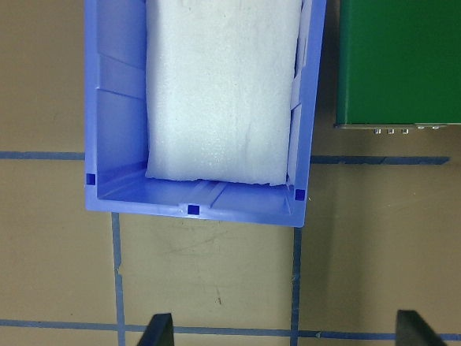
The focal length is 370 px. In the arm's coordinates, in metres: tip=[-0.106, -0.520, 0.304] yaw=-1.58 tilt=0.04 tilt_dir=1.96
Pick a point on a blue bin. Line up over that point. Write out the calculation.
Blue bin: at (117, 185)
Where the gripper would land: (273, 204)
Offset right in the image ~ -0.155 m
Offset up in the image ~ 0.039 m
Image right, in the arm's axes = (cos(yaw), sin(yaw)) = (cos(-1.58), sin(-1.58)) = (-0.009, -1.000)
Image up, in the arm's axes = (-sin(yaw), cos(yaw)) = (1.000, -0.009)
Move = offset right * image right + offset up * image up = -0.155 * (-0.009, -1.000) + 0.039 * (1.000, -0.009) = (0.040, 0.155) m
Target = tip + move = (-0.106, -0.520) + (0.040, 0.155) = (-0.066, -0.365) m
Distance to move = sqrt(0.040**2 + 0.155**2) = 0.160 m
Lined up to begin with (within 0.02 m)? 0.160 >= 0.02, so no
